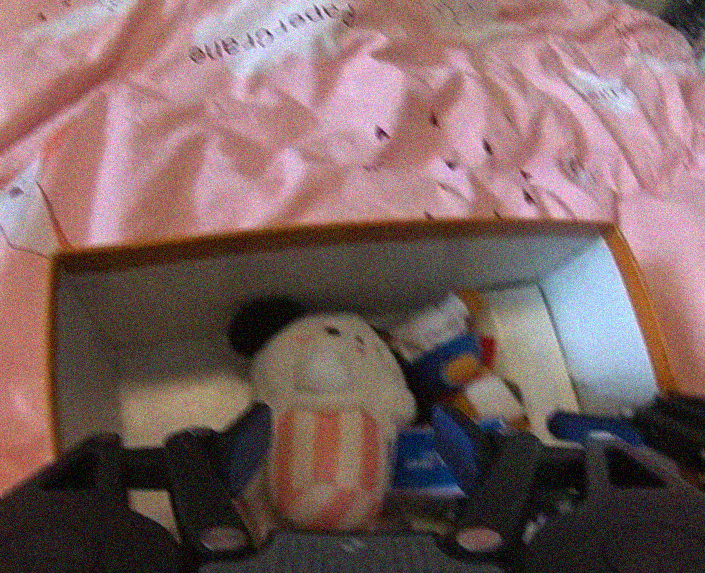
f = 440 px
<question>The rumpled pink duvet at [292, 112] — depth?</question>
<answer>363 mm.</answer>
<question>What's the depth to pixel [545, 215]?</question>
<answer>336 mm.</answer>
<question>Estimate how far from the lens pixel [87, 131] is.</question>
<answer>298 mm.</answer>
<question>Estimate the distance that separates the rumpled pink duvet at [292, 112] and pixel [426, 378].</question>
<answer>263 mm.</answer>
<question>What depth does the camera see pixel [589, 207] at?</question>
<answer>351 mm.</answer>
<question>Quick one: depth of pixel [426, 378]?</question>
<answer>224 mm.</answer>
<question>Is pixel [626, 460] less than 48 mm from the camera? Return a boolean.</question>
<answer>False</answer>
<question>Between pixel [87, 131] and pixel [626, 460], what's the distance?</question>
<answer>397 mm.</answer>
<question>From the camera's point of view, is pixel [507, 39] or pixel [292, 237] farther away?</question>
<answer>Pixel [507, 39].</answer>
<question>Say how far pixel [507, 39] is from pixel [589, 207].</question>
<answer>344 mm.</answer>
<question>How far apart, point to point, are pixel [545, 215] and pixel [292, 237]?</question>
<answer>252 mm.</answer>
